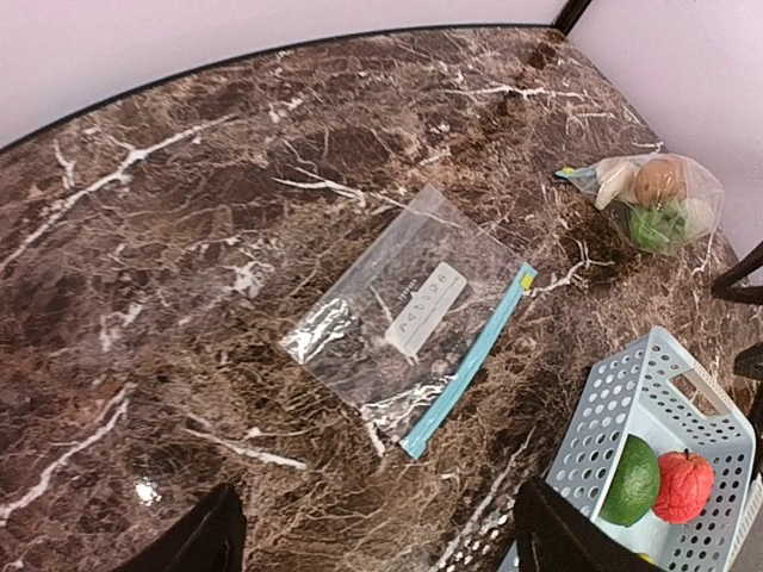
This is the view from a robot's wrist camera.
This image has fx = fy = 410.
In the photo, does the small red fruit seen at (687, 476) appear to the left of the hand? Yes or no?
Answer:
no
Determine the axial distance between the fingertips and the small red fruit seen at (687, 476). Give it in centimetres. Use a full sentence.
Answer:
Projected onto the approach axis, the distance from the fingertips to the small red fruit seen at (687, 476) comes to 10.7 cm.
